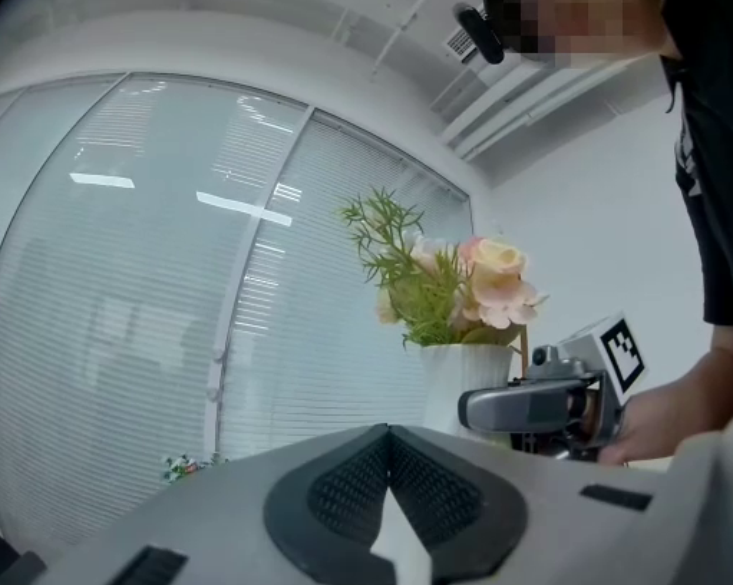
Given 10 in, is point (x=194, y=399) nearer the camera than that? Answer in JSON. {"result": false}
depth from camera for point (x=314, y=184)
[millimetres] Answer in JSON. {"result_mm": 849}
